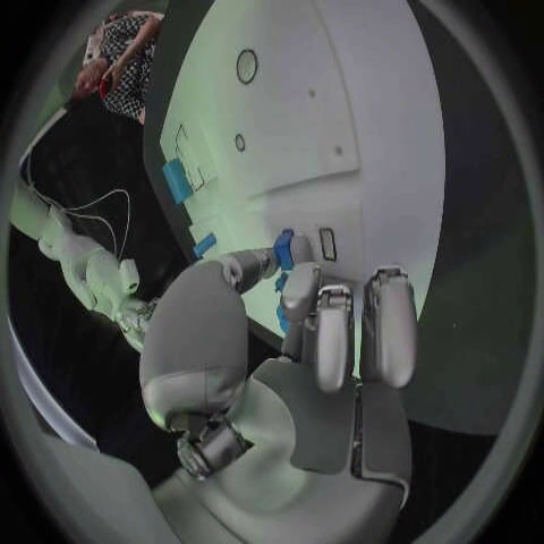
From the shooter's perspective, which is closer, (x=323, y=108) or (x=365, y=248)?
(x=323, y=108)

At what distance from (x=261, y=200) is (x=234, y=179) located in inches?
1.50

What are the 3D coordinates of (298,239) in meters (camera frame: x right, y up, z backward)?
(0.020, 0.021, -0.121)

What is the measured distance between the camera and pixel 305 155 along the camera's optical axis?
0.09 metres

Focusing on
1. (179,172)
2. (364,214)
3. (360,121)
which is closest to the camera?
(360,121)

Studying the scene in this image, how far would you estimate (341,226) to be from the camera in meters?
0.10

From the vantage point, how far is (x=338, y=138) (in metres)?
0.07

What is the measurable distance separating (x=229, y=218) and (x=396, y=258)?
0.18 m

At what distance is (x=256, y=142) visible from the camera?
103 millimetres

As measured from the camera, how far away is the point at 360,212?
3.44 inches

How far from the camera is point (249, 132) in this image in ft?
0.33

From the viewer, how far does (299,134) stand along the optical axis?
8.1 cm

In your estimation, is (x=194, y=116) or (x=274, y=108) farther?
(x=194, y=116)

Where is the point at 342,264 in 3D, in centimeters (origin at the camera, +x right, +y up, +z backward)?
(5.3, 0.5, -11.3)

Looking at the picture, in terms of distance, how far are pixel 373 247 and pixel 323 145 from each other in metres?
0.06

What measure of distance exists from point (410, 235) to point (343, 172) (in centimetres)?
5.3

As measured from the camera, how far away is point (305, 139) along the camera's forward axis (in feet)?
0.27
